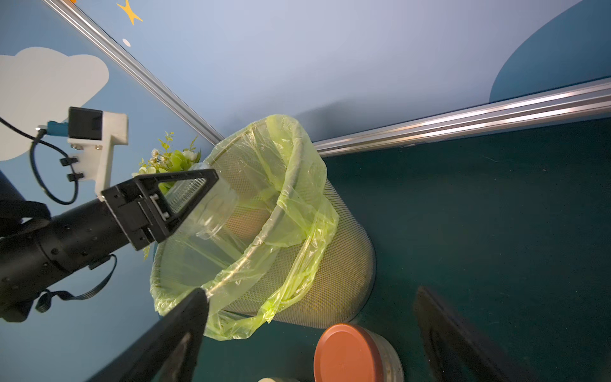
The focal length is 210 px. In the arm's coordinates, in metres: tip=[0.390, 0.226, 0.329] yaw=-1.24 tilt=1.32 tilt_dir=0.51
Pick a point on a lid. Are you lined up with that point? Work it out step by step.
Lid: pixel (347, 356)
Spot straight below the gripper: (444, 377)
Gap right in the image ≈ -0.081 m
Gap up in the image ≈ 0.013 m
Image right, in the arm's axes = (cos(yaw), sin(yaw)) = (cos(-1.24), sin(-1.24)) = (0.325, -0.946)
Image up, in the arm's axes = (-sin(yaw), cos(yaw)) = (0.946, 0.325)
Move = gap right * image right + gap up * image up = -0.081 * (0.325, -0.946) + 0.013 * (0.946, 0.325) = (-0.014, 0.081) m
New position = tip + move = (0.390, 0.226) + (-0.014, 0.081) = (0.376, 0.307) m
Length of the move = sqrt((-0.014)^2 + 0.081^2) = 0.082 m
Lined up (within 0.02 m)? 0.082 >= 0.02, so no
